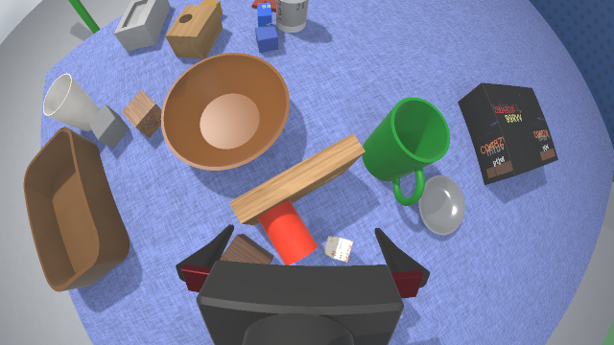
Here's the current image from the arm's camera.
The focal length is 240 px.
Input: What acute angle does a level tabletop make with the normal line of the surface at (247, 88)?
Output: 44°
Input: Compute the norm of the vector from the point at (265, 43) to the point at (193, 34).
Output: 113 millimetres
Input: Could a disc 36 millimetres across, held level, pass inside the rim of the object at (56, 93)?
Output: Yes
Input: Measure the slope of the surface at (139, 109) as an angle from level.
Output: 0°
